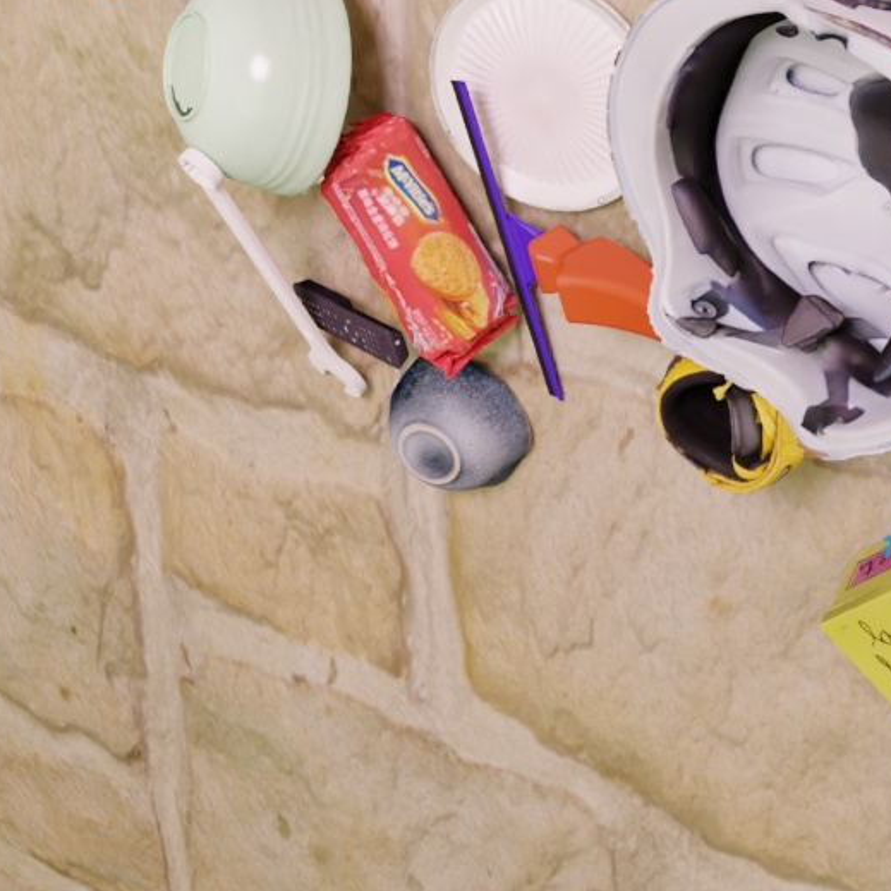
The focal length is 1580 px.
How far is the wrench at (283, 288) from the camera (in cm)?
105.9
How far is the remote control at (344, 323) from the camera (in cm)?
108.6
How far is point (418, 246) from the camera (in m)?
0.988
